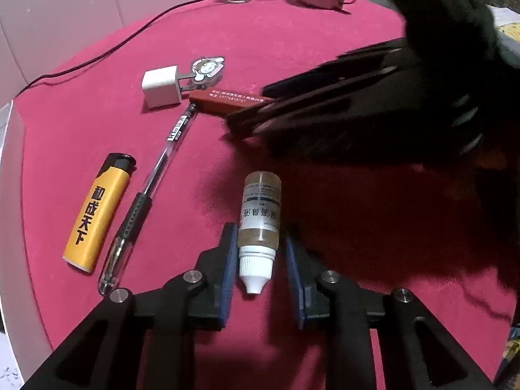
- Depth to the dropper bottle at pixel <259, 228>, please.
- Somewhere near 10.9 cm.
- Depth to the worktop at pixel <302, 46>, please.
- Somewhere near 25.0 cm.
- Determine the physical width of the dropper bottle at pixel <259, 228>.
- 1.9 cm wide.
